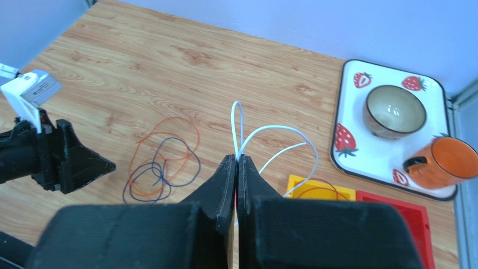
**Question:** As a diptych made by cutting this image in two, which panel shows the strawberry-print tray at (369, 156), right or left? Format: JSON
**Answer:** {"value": "right"}

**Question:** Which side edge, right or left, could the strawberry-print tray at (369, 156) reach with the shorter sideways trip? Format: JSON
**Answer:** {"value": "right"}

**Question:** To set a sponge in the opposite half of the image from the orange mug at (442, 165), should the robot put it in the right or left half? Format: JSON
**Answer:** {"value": "left"}

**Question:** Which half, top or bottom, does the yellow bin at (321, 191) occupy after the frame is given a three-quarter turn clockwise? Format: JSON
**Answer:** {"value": "top"}

